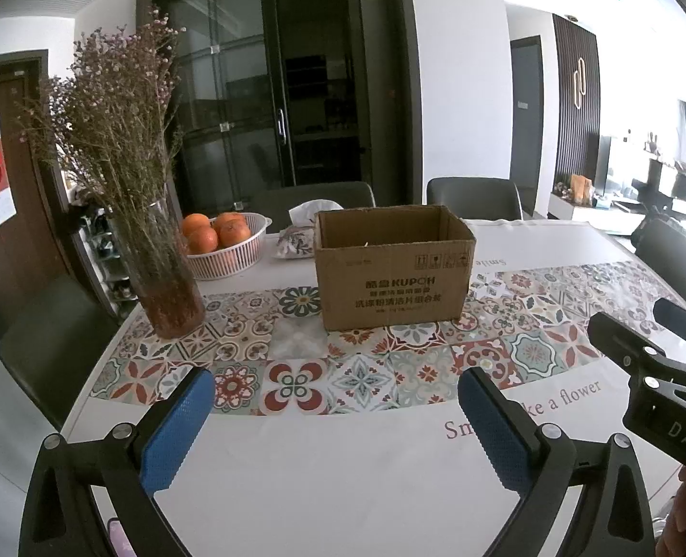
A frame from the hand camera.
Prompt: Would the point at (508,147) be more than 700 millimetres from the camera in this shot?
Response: yes

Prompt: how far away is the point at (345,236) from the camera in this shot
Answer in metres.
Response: It's about 0.536 metres away.

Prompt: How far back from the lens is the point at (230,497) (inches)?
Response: It's about 9.6 inches away.

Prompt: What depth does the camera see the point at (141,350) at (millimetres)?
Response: Maybe 448 millimetres.

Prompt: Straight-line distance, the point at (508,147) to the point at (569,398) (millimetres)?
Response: 1671 millimetres or so.

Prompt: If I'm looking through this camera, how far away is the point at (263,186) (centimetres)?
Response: About 167.2 centimetres from the camera.

